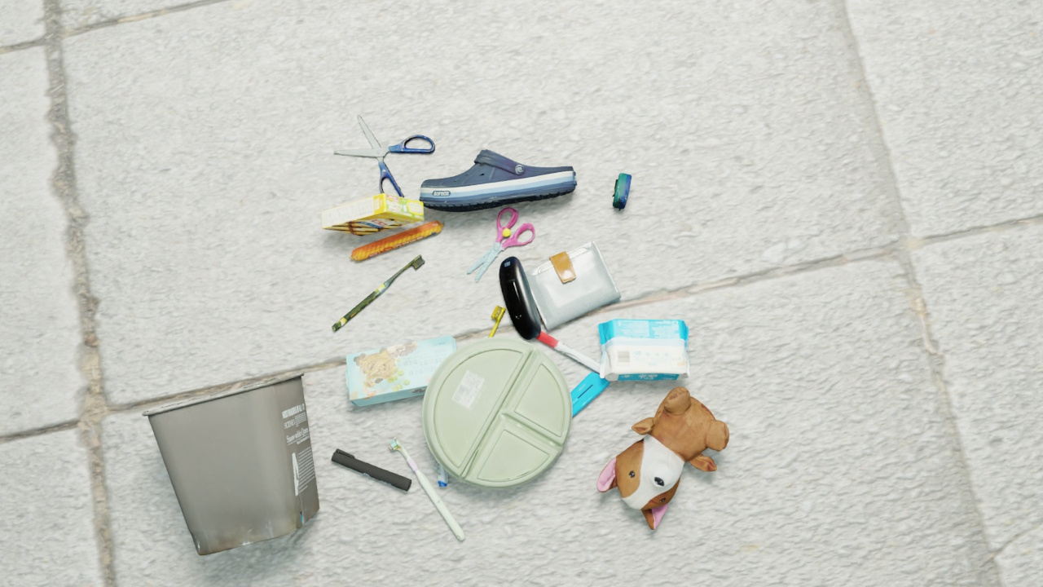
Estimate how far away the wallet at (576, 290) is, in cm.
118.3
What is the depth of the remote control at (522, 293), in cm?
118.0
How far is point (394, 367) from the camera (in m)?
1.139
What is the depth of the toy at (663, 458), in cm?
110.6
